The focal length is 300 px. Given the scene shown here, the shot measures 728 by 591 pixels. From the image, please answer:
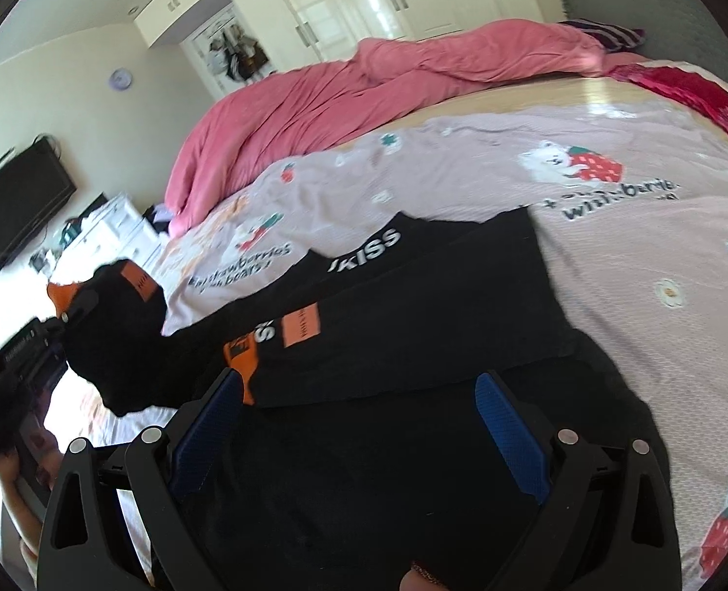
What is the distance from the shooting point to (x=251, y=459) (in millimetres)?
216

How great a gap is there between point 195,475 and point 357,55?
145.9 cm

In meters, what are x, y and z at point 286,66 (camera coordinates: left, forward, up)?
(0.659, 1.948, 1.958)

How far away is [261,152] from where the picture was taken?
35.50 inches

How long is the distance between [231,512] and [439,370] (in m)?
0.21

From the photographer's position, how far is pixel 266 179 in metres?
0.75

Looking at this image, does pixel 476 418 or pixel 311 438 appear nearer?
pixel 476 418

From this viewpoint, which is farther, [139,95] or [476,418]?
[139,95]

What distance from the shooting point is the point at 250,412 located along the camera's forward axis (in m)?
0.26

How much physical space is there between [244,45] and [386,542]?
3557 mm

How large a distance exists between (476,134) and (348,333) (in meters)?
0.45

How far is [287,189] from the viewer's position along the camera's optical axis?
648mm

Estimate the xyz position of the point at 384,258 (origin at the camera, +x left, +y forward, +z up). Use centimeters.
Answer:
(-2.3, 33.2, 4.1)

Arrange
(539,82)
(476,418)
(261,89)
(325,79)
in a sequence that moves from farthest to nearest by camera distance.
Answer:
(325,79) → (261,89) → (539,82) → (476,418)

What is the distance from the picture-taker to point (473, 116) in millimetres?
497

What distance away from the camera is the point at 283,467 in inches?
7.99

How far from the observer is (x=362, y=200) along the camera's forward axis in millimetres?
466

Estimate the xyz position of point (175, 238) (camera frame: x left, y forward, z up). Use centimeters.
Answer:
(71.1, 95.3, 21.3)

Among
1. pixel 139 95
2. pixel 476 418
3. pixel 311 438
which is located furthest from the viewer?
pixel 139 95

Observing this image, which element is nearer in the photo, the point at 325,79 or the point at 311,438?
the point at 311,438

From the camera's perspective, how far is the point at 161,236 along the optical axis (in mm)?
1489

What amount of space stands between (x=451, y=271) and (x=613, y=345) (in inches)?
6.44

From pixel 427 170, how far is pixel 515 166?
0.15m
